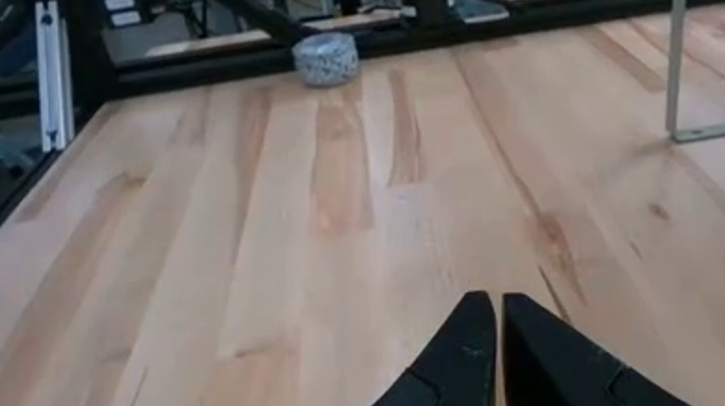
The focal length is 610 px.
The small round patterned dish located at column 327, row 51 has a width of 6.2 cm.
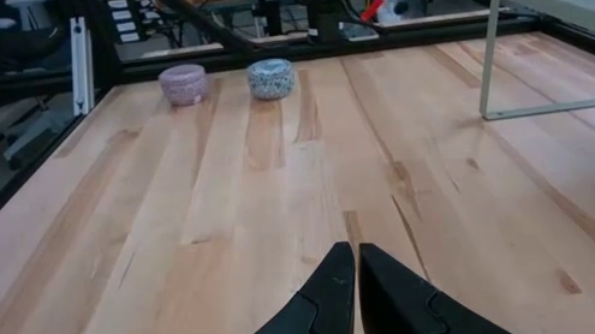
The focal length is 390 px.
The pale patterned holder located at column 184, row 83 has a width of 5.9 cm.
